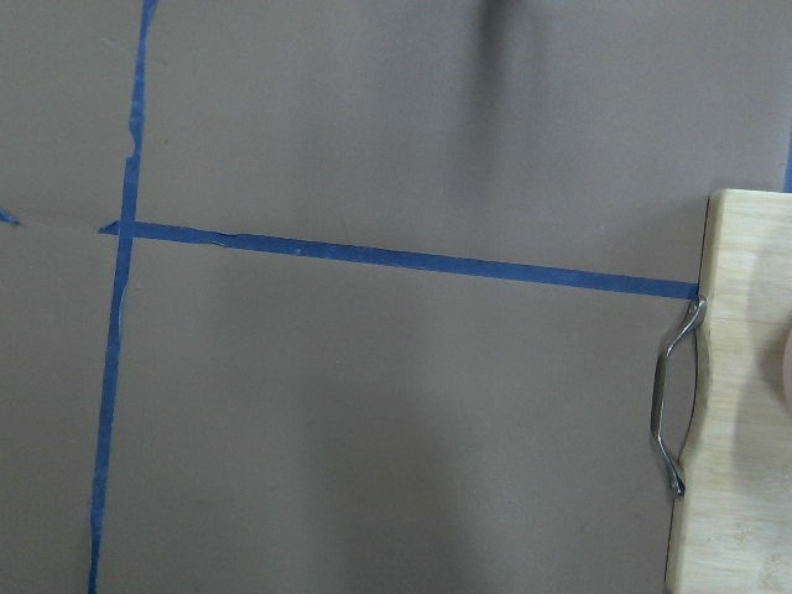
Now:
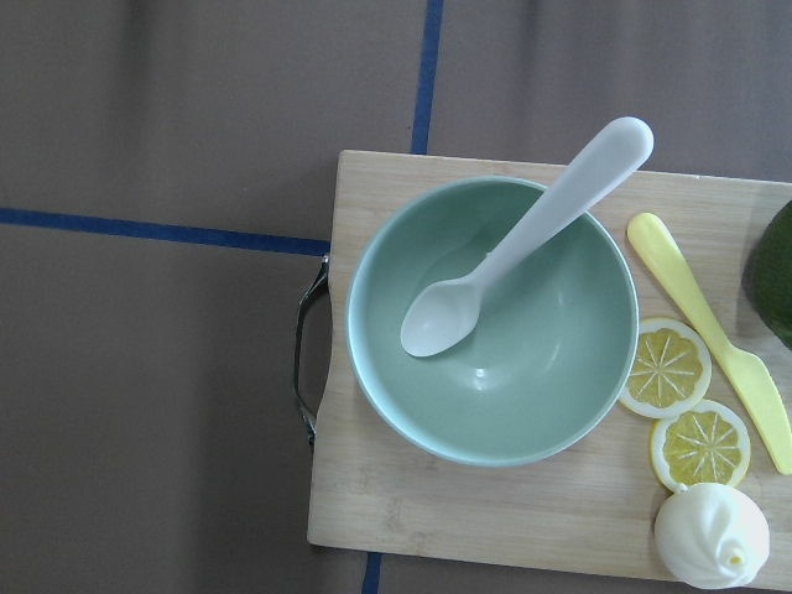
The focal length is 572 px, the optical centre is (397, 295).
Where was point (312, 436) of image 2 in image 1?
[680, 486]
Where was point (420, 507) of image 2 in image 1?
out of view
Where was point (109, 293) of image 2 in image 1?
[454, 334]
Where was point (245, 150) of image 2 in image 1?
[604, 186]
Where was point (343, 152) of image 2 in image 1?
[725, 192]
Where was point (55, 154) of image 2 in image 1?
[398, 189]
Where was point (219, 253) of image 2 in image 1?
[573, 294]
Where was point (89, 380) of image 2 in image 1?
[431, 423]
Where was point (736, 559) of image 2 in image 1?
out of view
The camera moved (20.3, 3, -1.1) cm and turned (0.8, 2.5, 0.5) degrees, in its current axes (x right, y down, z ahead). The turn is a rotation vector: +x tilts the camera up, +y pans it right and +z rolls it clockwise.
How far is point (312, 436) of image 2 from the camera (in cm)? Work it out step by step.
In image 1: (680, 486)
Lens distortion: small
Corrected for the turn = (680, 486) rotated by (-0.8, -2.5, -0.5) degrees = (652, 489)
Parallax in x = 652 − 312 = 340 px
Pixels from centre = 652 − 397 = 255 px
Depth = (focal length × move right − pixels from centre × move ahead) ÷ parallax = (572 × 20.3 − 255 × (-1.1)) ÷ 340 = (11611.6 − (-280.5)) ÷ 340 = 11892.1 ÷ 340 = 35.0 cm
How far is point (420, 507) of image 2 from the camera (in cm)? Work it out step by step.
In image 1: out of view, so can't triangulate
Depth by eye ≈ 34.2 cm
